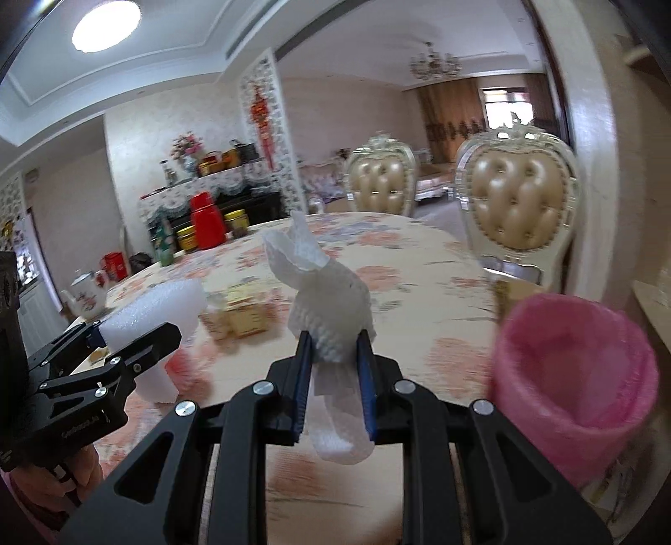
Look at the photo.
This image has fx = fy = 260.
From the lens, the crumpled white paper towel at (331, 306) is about 124 mm away.
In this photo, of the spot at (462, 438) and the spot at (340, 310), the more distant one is the spot at (340, 310).
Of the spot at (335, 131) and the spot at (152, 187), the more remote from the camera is the spot at (335, 131).
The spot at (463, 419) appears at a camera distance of 64 mm.
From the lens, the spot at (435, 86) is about 4134 mm away.
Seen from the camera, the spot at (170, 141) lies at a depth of 2268 mm.
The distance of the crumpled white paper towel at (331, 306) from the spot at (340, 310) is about 5 mm.
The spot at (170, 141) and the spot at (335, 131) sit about 2550 mm from each other.
